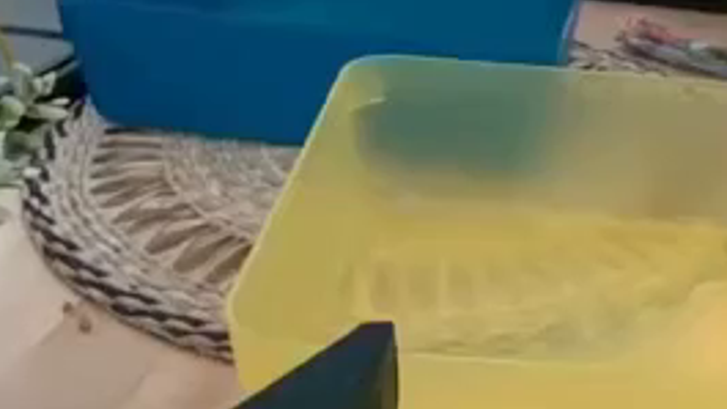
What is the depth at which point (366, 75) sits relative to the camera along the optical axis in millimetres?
383

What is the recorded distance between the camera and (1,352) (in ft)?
1.147

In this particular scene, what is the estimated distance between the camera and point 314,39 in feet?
1.408

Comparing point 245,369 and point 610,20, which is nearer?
point 245,369

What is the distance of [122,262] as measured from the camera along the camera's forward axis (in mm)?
388

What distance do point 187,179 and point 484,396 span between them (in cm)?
24.7

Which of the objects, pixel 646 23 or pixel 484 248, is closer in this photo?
pixel 484 248

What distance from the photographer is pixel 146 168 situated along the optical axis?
45.7 cm

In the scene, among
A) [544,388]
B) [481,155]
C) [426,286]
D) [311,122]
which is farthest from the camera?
[311,122]

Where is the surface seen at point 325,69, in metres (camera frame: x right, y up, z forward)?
(-0.017, 0.065, 0.437)

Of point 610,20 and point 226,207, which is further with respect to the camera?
point 610,20

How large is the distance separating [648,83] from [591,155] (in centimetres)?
4.3

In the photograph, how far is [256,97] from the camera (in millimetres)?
460

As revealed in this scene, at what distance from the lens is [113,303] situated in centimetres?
36.8

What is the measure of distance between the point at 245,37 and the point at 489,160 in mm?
134

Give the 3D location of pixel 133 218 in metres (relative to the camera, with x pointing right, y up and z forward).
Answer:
(-0.100, -0.006, 0.416)

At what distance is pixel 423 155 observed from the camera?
40.9cm

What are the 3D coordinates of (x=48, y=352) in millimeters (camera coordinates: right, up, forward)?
(-113, -54, 348)

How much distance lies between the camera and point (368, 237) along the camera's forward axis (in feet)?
1.301

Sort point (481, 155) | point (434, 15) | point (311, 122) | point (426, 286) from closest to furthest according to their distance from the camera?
point (426, 286), point (481, 155), point (311, 122), point (434, 15)

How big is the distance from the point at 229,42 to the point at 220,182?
6.8 centimetres

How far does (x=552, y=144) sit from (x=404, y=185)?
7.2 cm

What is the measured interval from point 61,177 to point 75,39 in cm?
7.3
